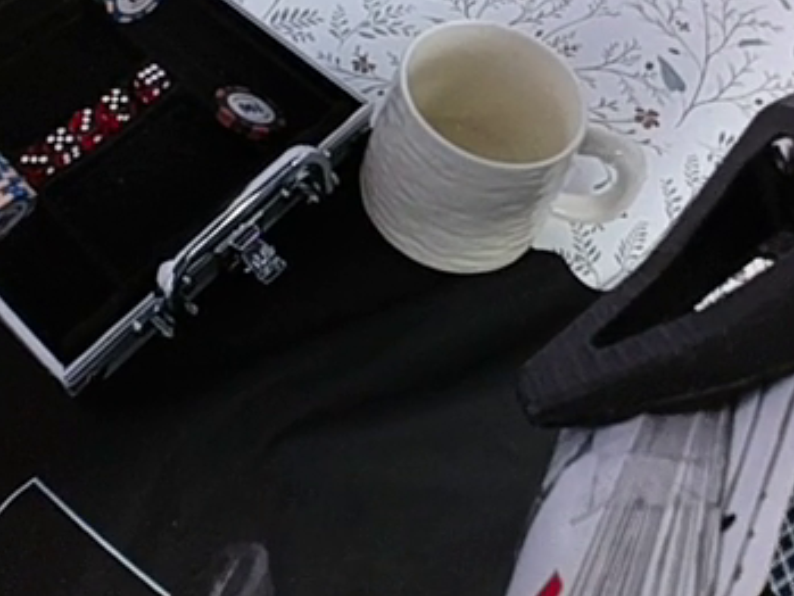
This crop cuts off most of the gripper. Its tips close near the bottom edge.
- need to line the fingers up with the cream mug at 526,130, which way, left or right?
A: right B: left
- A: right
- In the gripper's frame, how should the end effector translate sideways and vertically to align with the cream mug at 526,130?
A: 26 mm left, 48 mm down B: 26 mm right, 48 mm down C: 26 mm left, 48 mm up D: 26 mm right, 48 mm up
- B: 26 mm right, 48 mm down
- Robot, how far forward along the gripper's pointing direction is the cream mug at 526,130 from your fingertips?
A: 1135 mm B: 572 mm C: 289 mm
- C: 289 mm
